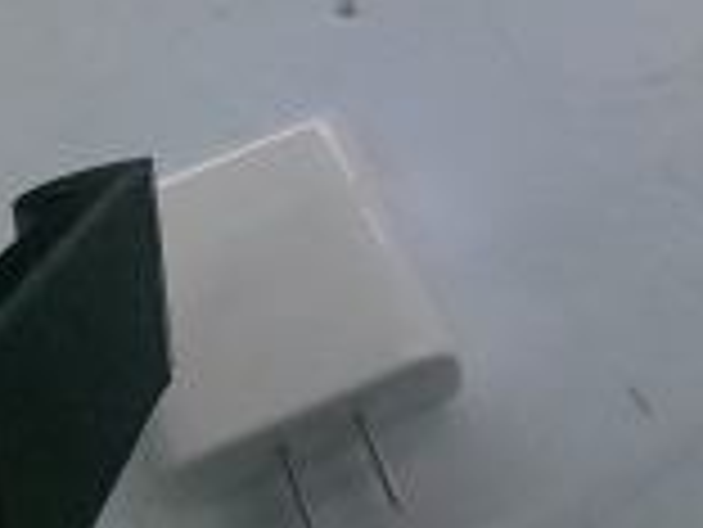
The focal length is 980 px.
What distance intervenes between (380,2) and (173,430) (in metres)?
0.103

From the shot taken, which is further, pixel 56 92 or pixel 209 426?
pixel 56 92

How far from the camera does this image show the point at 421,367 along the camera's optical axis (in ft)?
0.495

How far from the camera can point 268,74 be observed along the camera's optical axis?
0.660 feet

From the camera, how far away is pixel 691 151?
0.179 m

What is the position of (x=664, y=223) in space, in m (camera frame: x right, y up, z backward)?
(0.057, 0.007, -0.174)

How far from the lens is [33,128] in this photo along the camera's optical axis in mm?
205

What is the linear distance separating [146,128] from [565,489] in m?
0.108

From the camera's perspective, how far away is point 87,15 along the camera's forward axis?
21.5 cm

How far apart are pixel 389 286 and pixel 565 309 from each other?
0.117 feet

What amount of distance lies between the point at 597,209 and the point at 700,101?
3.2cm

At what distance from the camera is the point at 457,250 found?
178 mm

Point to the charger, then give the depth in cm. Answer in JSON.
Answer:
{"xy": [304, 295], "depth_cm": 15.5}

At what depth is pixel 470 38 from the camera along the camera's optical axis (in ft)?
0.647

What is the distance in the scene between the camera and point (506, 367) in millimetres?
167

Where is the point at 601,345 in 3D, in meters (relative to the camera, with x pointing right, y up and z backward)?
(0.043, -0.014, -0.166)

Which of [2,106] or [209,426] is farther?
[2,106]

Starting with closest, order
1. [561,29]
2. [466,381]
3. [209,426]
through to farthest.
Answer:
[209,426] < [466,381] < [561,29]
